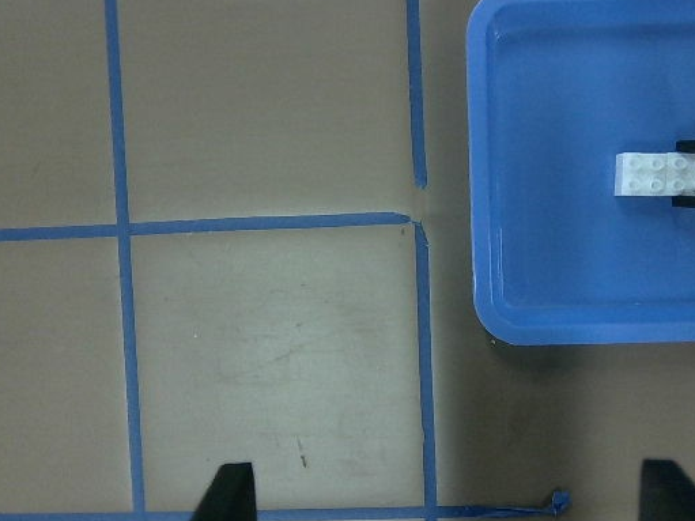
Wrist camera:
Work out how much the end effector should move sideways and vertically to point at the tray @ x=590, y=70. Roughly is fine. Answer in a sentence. Aiming the tool tip at the tray without moving forward requires 0.13 m to the right and 0.16 m up.
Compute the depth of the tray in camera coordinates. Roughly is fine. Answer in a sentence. The camera sees the tray at a depth of 0.49 m.
